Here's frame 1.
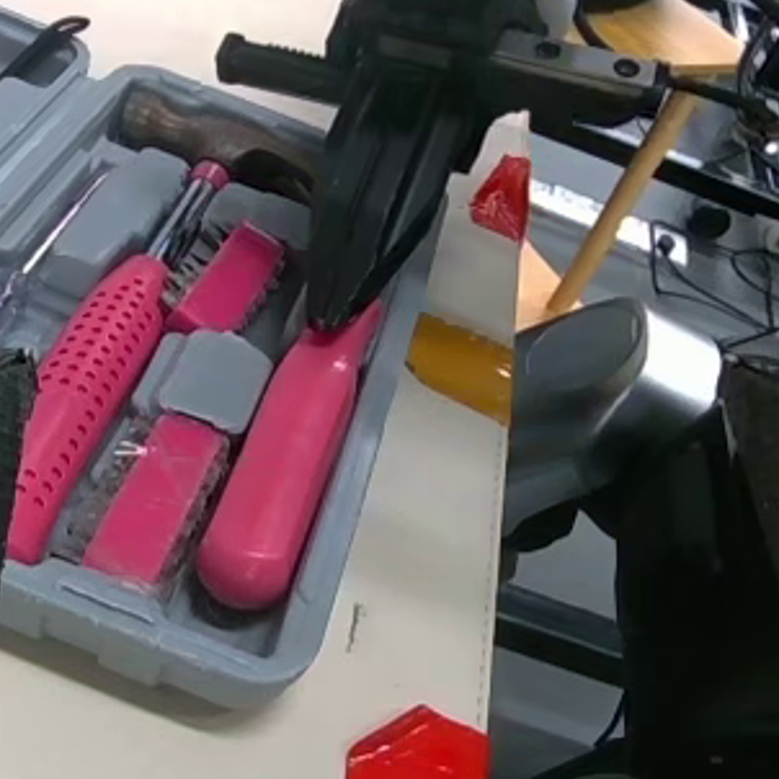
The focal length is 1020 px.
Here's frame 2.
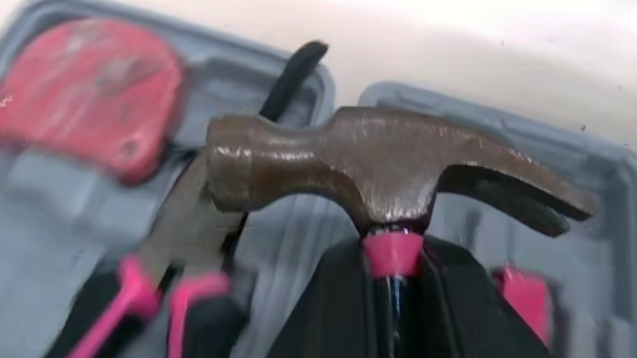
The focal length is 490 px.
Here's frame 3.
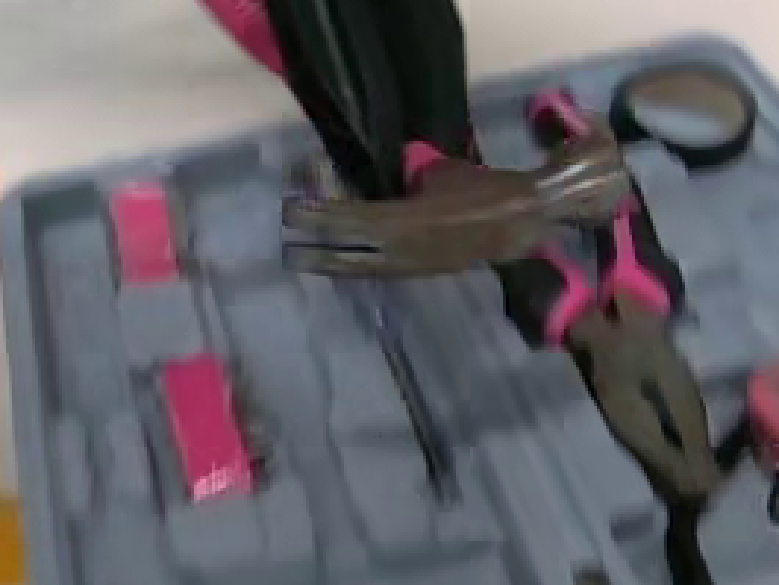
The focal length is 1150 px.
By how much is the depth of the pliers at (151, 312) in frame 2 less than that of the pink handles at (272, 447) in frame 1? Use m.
0.088 metres.

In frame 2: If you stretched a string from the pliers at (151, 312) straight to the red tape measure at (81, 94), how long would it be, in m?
Roughly 0.082 metres.

